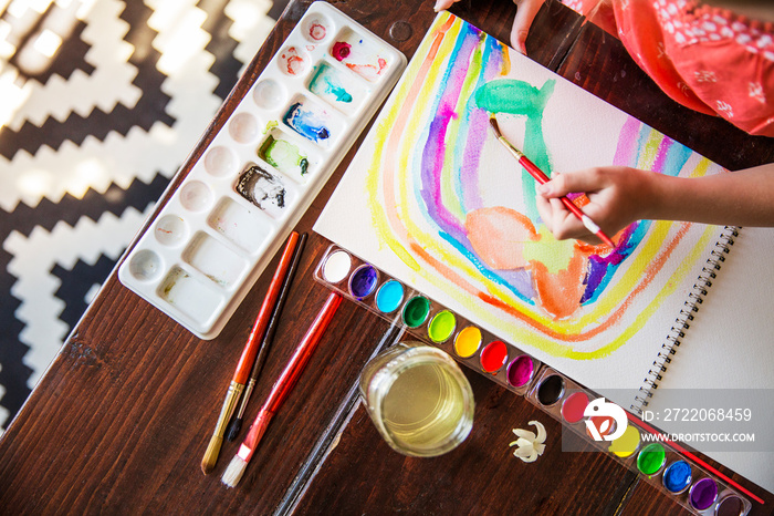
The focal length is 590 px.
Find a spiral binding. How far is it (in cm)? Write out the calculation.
Pixel: (686, 317)
Edge pixels: (635, 412), (732, 226)
Apparent size = √((732 − 635)² + (412 − 226)²) = 210 px
Real size ≈ 16.9 cm
Depth = focal length × real size / apparent size = 590 × 16.9 / 210 = 47.5 cm
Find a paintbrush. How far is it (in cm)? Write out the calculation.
Pixel: (248, 358)
Edge pixels: (204, 471), (294, 231)
Apparent size = √((294 − 204)² + (471 − 231)²) = 256 px
Real size ≈ 19.6 cm
Depth = focal length × real size / apparent size = 590 × 19.6 / 256 = 45.2 cm
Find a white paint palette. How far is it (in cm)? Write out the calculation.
Pixel: (261, 172)
Edge pixels: (161, 308), (364, 29)
Apparent size = √((364 − 161)² + (308 − 29)²) = 345 px
Real size ≈ 27.3 cm
Depth = focal length × real size / apparent size = 590 × 27.3 / 345 = 46.7 cm
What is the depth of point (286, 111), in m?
0.47
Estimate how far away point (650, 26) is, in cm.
45.2
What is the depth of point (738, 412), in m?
0.47
